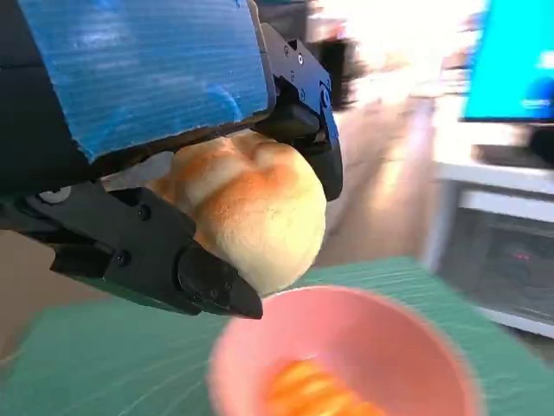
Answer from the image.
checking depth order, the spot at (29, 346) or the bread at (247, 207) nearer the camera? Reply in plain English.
Of the spot at (29, 346) and the bread at (247, 207), the camera is closer to the bread at (247, 207).
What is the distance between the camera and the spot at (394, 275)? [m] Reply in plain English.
From the viewpoint of this photo, the spot at (394, 275) is 0.567 m away.
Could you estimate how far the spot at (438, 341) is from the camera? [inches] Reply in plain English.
In camera coordinates, the spot at (438, 341) has a depth of 12.0 in.
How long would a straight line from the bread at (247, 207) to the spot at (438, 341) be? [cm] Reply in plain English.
As the crow flies, the bread at (247, 207) to the spot at (438, 341) is 27.5 cm.
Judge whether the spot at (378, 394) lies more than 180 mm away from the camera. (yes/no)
Yes
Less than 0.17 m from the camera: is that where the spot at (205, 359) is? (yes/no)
No
